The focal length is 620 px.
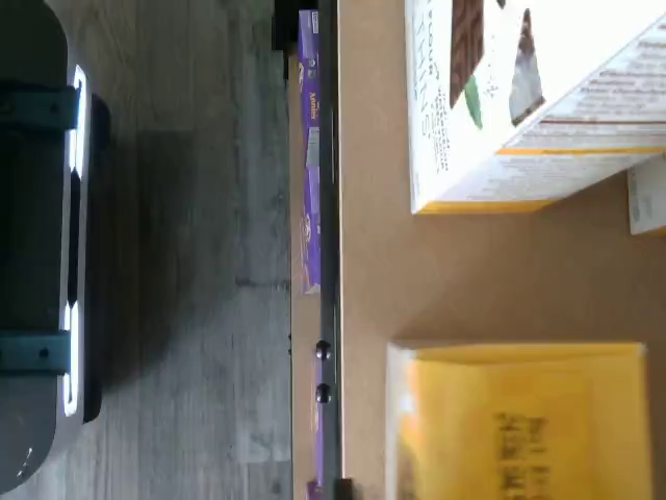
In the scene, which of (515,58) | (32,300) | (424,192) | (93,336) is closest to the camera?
(515,58)

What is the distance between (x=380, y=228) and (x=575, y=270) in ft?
0.27

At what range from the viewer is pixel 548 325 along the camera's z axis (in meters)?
0.26

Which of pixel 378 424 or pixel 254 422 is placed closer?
pixel 378 424

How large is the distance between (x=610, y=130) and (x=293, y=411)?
0.80 metres

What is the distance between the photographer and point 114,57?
994mm

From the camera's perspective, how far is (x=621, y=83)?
120 mm

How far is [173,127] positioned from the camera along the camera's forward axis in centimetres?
99.1

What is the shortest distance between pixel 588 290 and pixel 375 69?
128 mm

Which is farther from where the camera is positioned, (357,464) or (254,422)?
(254,422)

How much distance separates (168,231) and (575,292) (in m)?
0.80

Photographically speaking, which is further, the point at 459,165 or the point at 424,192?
the point at 424,192

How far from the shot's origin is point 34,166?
629 mm

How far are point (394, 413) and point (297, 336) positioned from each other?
2.251 feet

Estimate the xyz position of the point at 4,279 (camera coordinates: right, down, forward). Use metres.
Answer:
(-0.328, 0.018, 0.615)

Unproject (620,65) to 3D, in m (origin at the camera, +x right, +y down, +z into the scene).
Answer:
(0.049, -0.035, 0.112)

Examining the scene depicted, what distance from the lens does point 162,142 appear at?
3.236 feet

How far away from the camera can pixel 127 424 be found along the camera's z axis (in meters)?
0.93

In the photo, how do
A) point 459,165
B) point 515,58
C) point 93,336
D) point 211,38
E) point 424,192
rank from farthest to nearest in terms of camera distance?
1. point 211,38
2. point 93,336
3. point 424,192
4. point 459,165
5. point 515,58

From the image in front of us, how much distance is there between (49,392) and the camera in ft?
2.00

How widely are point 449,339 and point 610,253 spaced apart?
0.08 m

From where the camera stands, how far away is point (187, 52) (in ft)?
3.31

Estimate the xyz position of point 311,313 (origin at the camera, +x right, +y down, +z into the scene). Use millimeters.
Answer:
(-44, 75, 907)
